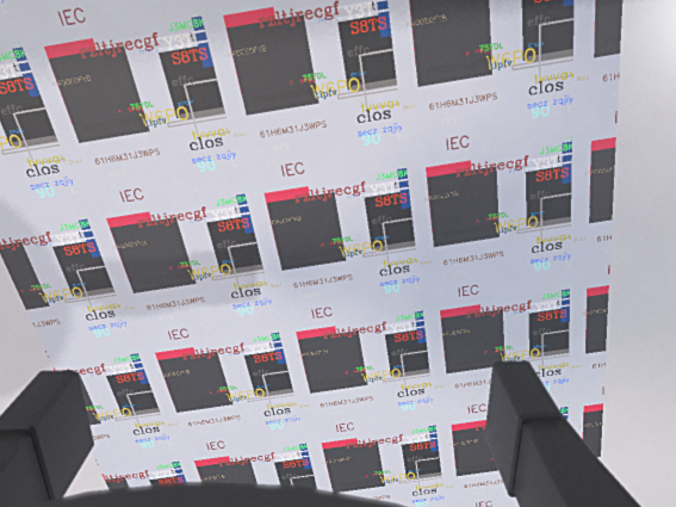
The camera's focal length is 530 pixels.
Of pixel column 655, row 329 and pixel column 547, row 16, the one with the larger depth is pixel column 655, row 329.
The z-distance from the camera to pixel column 346, row 4 is 16 centimeters.
Looking through the camera, pixel column 445, row 116 is about 17 centimeters away.
In this image, the depth of pixel column 233, row 138 is roughly 17 centimeters.
